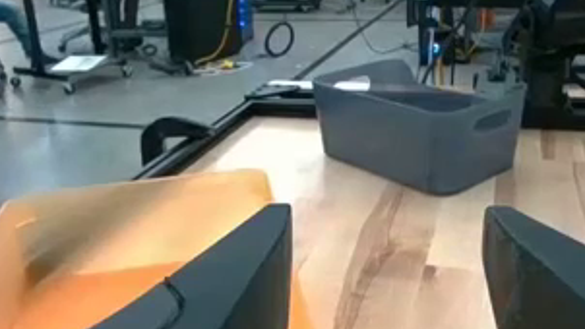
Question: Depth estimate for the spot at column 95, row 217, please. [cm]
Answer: 48.7 cm.

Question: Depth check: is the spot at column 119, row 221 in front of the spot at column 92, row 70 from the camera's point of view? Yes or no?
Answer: Yes.

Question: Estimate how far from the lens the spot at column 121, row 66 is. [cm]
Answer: 411.6 cm.

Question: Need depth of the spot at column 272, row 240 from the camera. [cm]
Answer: 9.1 cm.

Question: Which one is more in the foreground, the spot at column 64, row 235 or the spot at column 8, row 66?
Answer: The spot at column 64, row 235.

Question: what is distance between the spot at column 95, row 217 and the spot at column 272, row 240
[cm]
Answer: 42.3 cm.

